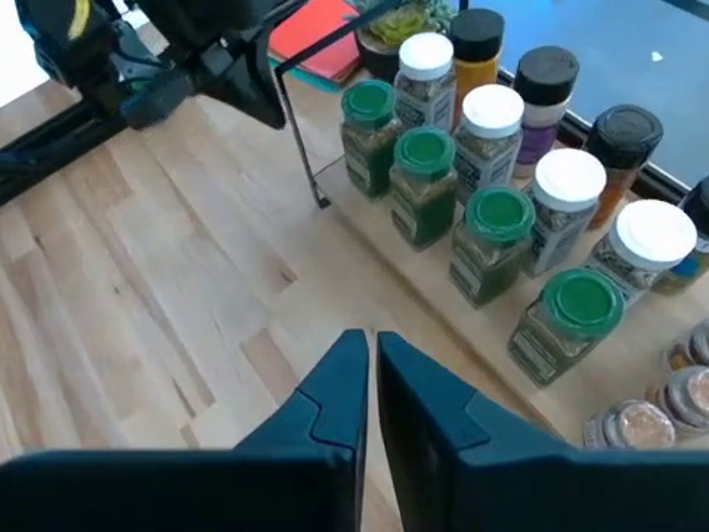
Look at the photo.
Does a 30 millimeters opening suffice to grasp the green-capped jar at x=572, y=316 across its width? Return JSON.
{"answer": false}
What's the z-distance of the green-capped jar at x=572, y=316 from the camera? Report lengths in millimetres. Return JSON.
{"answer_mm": 280}
What's the straight distance from the white-capped jar at x=569, y=183 over to the green-capped jar at x=572, y=316? Report lengths in millimetres. Return JSON.
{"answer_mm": 95}
what is distance of the white-capped jar at x=569, y=183 to the camera
Report lengths in millimetres. Return JSON.
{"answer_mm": 318}
